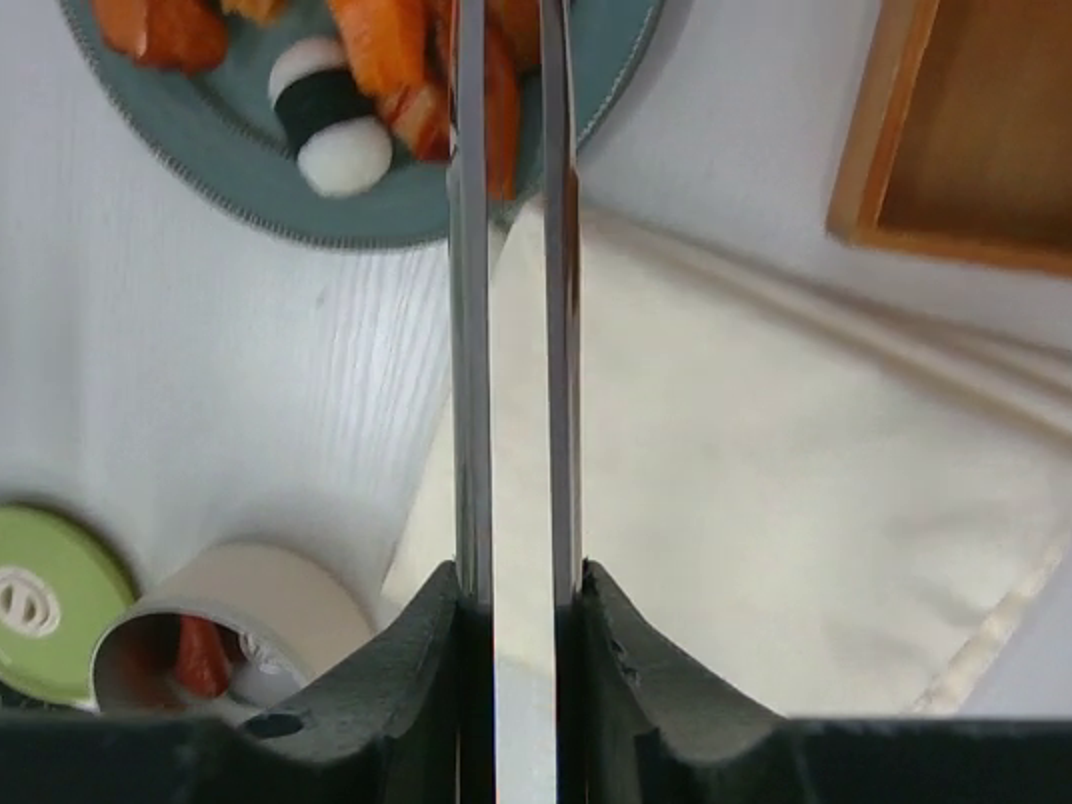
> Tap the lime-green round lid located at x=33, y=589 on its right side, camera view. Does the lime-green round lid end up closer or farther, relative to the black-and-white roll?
farther
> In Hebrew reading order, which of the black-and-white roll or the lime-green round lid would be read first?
the black-and-white roll
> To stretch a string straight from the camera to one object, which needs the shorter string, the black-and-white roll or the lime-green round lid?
the black-and-white roll
